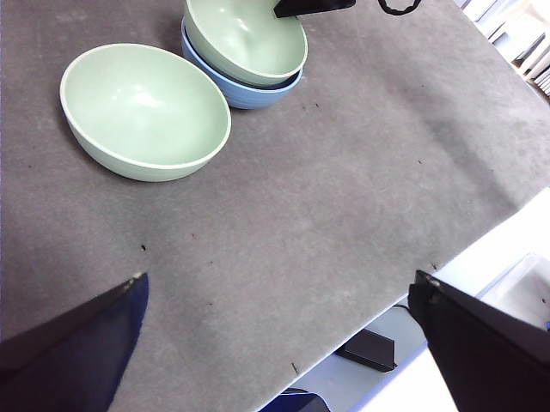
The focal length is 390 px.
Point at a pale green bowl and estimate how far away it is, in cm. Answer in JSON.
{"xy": [146, 113], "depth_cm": 38.3}
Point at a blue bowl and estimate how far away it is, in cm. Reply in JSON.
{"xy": [241, 96], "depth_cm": 40.3}
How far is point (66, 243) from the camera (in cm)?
29.7
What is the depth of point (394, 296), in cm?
40.4
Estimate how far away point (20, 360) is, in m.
0.08
